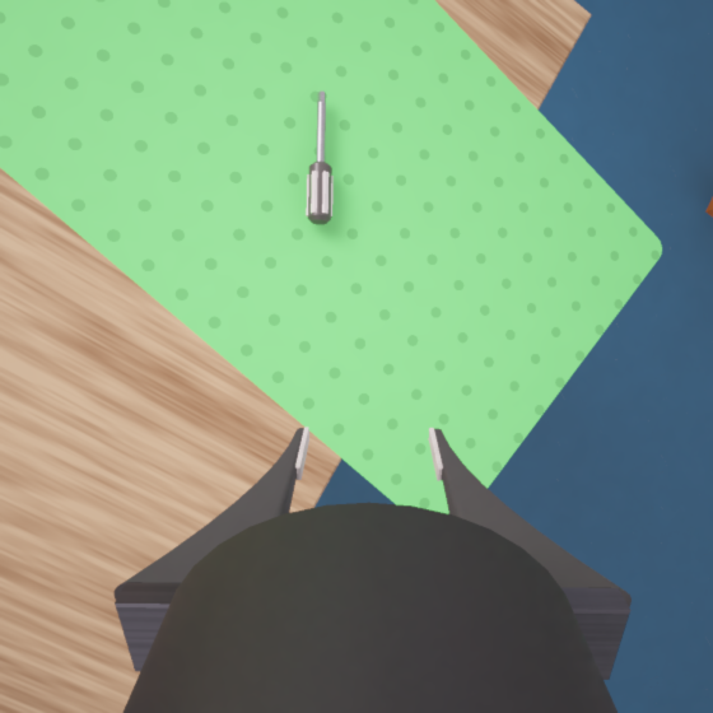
Question: Along the gripper frame's vertical axis, how far is the screwdriver from where the gripper points? Use a full sentence.
Answer: In the gripper's frame, the screwdriver sits relative to its pointing line, up or down, at 7.4 cm up.

Question: Along the gripper's pointing direction, would the screwdriver lie beyond a 12 cm advance?
Answer: Yes.

Question: Q: in the end effector's frame, how should the end effector translate to align with the point at (116, 527)? Use a full sentence.
Answer: The end effector points straight at the point at (116, 527) after shifting 19.7 cm to the left and 18.1 cm down.

